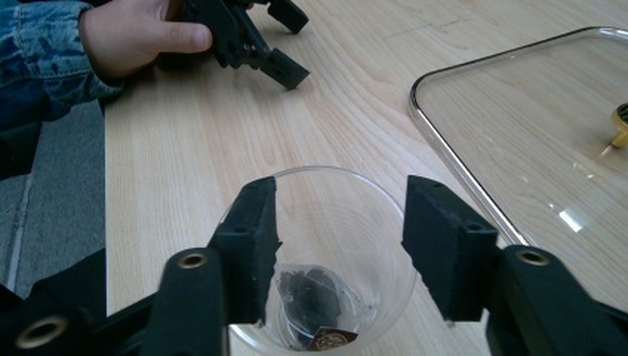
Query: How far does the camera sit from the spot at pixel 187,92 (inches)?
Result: 12.1 in
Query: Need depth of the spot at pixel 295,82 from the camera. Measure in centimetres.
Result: 28.5 cm
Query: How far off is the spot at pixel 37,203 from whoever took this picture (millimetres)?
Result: 1050 mm
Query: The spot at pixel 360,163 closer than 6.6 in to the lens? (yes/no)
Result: no
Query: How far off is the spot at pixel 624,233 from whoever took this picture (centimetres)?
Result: 20.4 cm
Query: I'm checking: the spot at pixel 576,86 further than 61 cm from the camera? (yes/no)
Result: no
